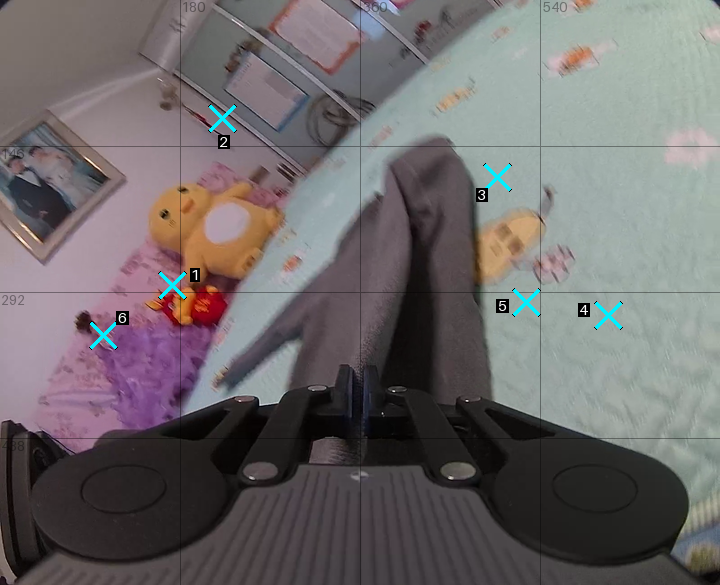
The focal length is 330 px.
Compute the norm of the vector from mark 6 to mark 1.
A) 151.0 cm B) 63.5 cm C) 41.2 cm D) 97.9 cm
C
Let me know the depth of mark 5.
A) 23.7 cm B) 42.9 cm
A
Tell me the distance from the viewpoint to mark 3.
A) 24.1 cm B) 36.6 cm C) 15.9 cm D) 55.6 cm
B
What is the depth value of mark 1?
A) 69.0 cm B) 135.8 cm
B
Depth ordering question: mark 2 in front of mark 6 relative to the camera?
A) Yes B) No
B
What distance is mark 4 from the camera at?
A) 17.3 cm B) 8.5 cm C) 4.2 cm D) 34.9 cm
A
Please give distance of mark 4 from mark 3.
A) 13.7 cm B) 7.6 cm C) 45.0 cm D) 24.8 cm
D
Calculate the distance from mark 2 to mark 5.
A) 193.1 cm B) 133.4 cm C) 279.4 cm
C
